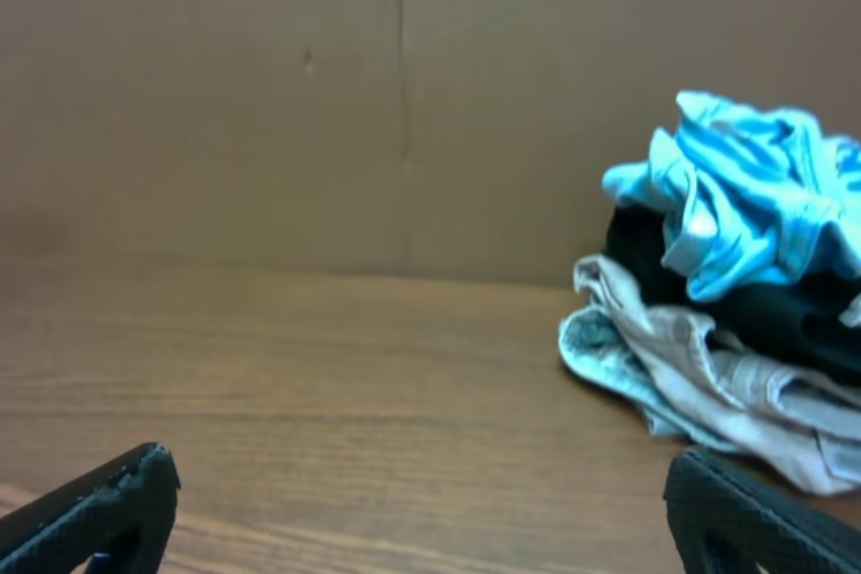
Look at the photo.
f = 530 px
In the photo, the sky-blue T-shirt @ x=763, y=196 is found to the right of the gripper.
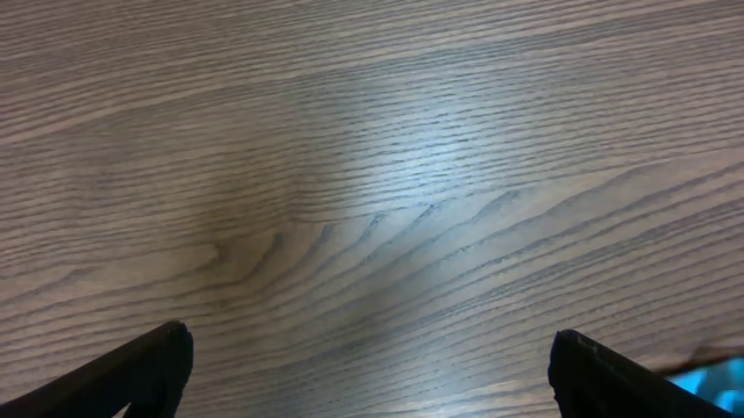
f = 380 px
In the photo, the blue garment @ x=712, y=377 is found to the right of the gripper.
